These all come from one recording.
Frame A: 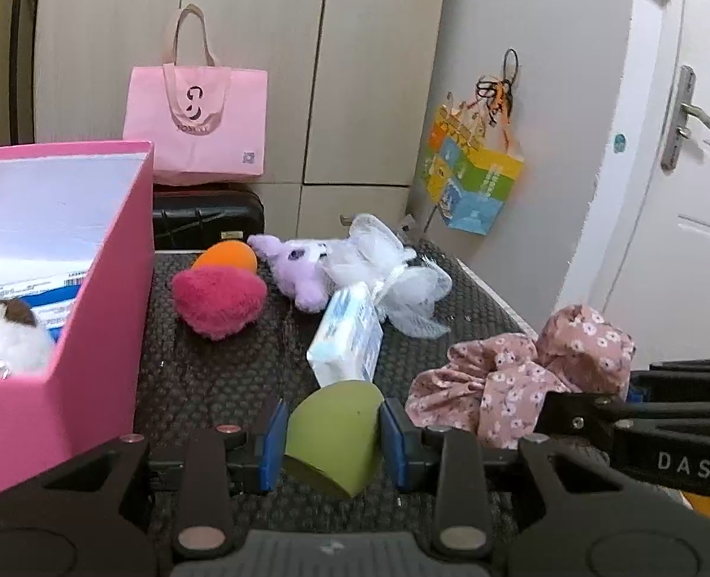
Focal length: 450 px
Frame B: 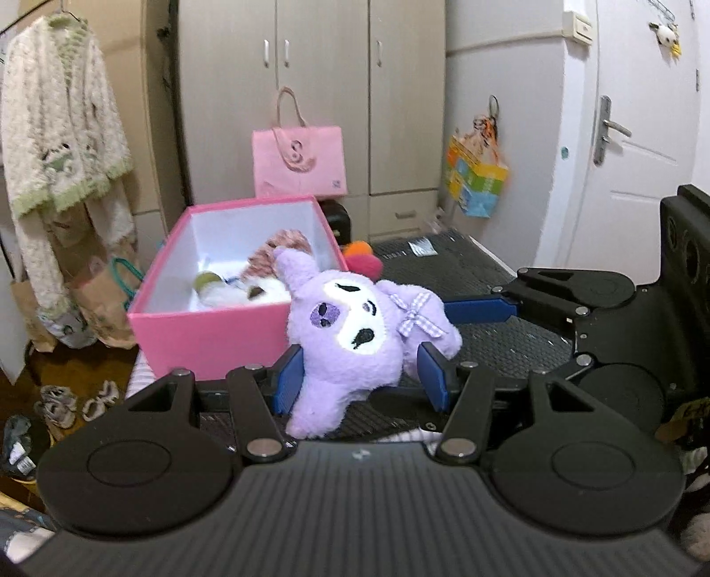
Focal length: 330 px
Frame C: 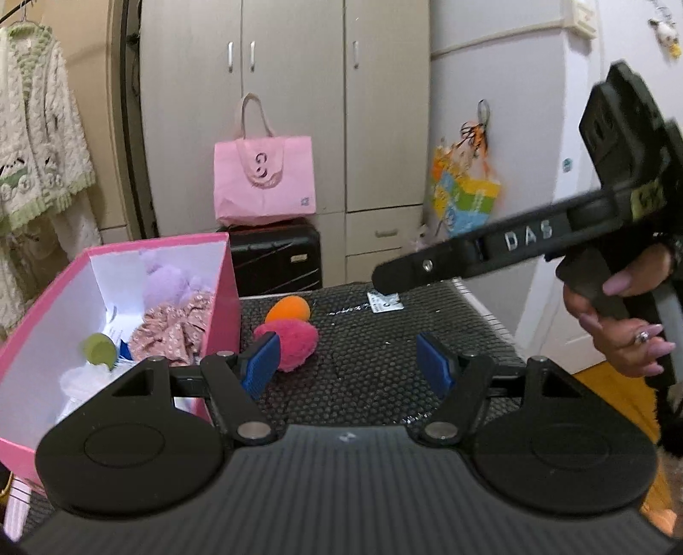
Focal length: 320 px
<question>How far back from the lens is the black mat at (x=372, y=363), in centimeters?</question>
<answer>approx. 31.9 centimetres</answer>
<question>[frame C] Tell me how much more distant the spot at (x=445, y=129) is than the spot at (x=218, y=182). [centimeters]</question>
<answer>approx. 18.7 centimetres</answer>
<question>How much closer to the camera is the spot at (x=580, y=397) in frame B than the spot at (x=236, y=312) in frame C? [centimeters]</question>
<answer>27.3 centimetres</answer>
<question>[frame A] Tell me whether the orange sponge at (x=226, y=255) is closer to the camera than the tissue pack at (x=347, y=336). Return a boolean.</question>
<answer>false</answer>
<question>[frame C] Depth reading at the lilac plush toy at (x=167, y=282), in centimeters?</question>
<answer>approx. 32.0 centimetres</answer>
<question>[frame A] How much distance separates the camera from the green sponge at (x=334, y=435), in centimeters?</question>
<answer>approx. 13.9 centimetres</answer>
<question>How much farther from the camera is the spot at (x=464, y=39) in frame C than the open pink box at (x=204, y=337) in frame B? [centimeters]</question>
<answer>58.3 centimetres</answer>
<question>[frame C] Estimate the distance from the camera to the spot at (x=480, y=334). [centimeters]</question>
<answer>approx. 35.5 centimetres</answer>
